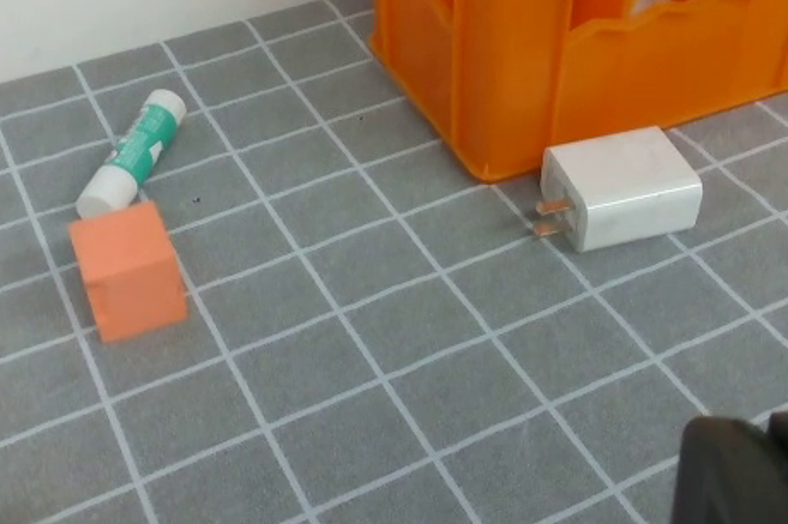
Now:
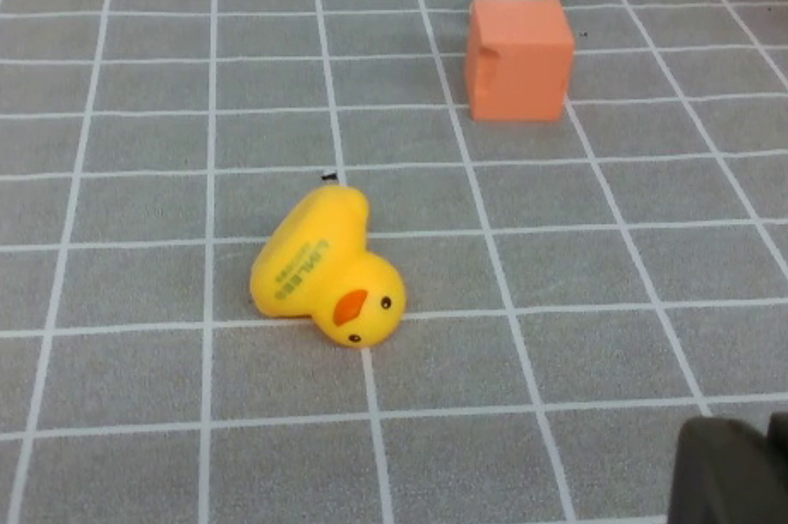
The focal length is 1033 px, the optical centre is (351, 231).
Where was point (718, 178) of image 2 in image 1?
[343, 339]
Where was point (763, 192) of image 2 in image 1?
[383, 342]
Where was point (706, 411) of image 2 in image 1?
out of view
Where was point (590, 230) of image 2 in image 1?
[236, 444]
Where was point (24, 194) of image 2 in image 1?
out of view
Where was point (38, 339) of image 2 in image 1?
out of view
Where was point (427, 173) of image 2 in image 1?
[67, 429]
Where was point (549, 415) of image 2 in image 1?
out of view
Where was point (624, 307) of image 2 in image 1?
out of view
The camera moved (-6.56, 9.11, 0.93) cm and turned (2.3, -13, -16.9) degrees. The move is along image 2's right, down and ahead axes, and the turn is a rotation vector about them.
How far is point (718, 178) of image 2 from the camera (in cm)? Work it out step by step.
Same point in image 1: (343, 339)
Lens distortion: small
With the camera's turn undone = (343, 339) rotated by (-2.3, 13, 16.9) degrees = (540, 411)
Disparity in y = 411 − 178 = 233 px
Pixels from centre = 411 − 231 = 180 px
Depth = (focal length × move down − pixels from centre × move ahead) ÷ disparity = (1033 × 9.11 − 180 × 0.93) ÷ 233 = (9410.63 − 167.4) ÷ 233 = 9243.23 ÷ 233 = 39.7 cm
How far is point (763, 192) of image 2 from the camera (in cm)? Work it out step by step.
Same point in image 1: (383, 342)
Lens distortion: small
With the camera's turn undone = (383, 342) rotated by (-2.3, 13, 16.9) degrees = (579, 428)
Disparity in y = 428 − 192 = 236 px
Pixels from centre = 428 − 231 = 197 px
Depth = (focal length × move down − pixels from centre × move ahead) ÷ disparity = (1033 × 9.11 − 197 × 0.93) ÷ 236 = (9410.63 − 183.21) ÷ 236 = 9227.42 ÷ 236 = 39.1 cm
